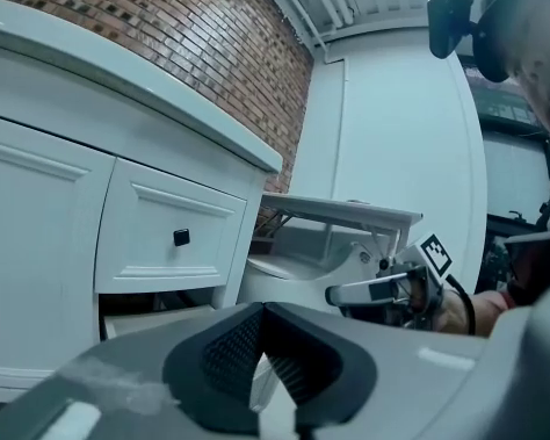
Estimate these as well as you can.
the surface at (200,93) observed depth = 26.6 inches
nearer the camera, the surface at (265,274) or the surface at (209,265) = the surface at (209,265)
the surface at (267,308) distance to camera = 4.0 inches
farther-by the surface at (331,67) vs the surface at (383,83) = 10.1 inches
the surface at (331,94) camera depth = 52.9 inches
